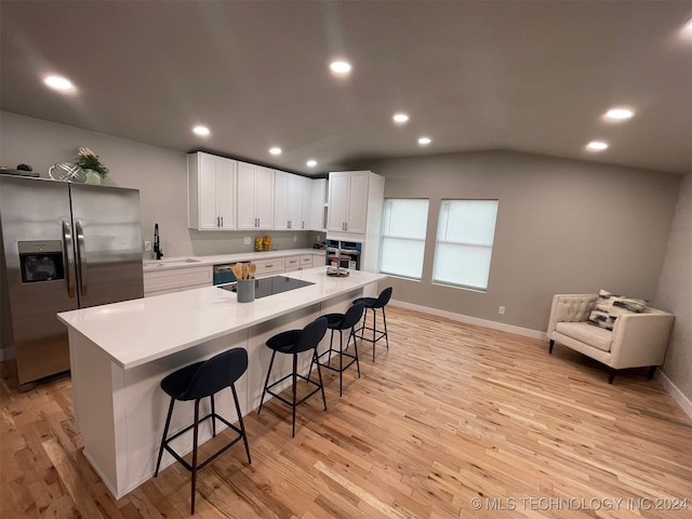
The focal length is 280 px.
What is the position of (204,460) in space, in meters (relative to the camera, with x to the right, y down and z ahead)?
(-0.94, 1.34, 1.84)

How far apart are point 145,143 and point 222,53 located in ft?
8.66

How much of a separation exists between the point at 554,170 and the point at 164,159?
5.48 metres

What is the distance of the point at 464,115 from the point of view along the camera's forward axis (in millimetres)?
2775

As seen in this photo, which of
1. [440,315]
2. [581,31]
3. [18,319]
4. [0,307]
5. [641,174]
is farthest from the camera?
[440,315]

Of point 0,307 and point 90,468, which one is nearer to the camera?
point 90,468

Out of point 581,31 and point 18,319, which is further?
point 18,319

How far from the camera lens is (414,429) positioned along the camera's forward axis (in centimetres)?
224

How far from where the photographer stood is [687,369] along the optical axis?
2795 mm

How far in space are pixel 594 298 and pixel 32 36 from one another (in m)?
5.83

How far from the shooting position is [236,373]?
1.64 m

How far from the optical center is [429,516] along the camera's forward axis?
1.57 m

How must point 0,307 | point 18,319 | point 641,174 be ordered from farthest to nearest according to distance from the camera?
point 641,174, point 0,307, point 18,319

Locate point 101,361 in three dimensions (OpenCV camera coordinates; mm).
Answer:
(-1331, 555, 1502)

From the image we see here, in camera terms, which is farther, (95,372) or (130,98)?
(130,98)

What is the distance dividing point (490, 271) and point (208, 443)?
4.28 meters

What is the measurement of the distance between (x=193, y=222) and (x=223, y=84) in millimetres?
2512

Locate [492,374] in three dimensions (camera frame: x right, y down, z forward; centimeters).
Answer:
(166, 130, 313)

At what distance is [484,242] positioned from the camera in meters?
4.54

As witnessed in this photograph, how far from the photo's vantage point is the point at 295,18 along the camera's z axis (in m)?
1.49

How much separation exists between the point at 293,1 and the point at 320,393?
112 inches

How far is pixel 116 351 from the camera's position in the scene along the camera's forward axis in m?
1.30

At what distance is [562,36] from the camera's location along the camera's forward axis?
1.46 meters
